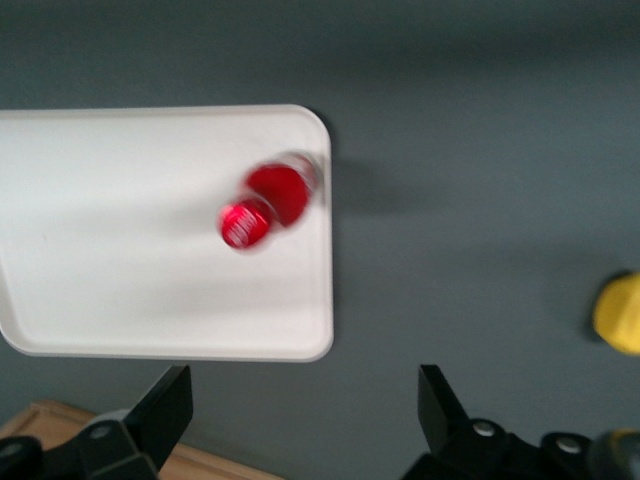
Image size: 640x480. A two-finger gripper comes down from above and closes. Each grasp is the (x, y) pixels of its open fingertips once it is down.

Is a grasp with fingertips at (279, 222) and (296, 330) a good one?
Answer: No

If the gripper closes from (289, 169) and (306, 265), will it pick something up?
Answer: No

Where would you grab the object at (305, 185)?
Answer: [[230, 176], [298, 232]]

